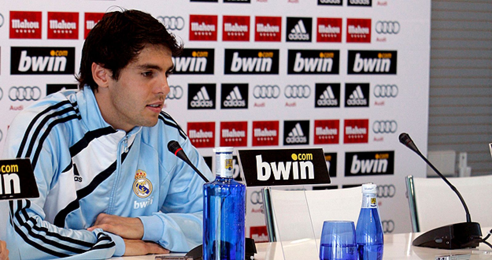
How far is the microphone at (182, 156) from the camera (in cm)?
620.1
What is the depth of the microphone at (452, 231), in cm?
647.5
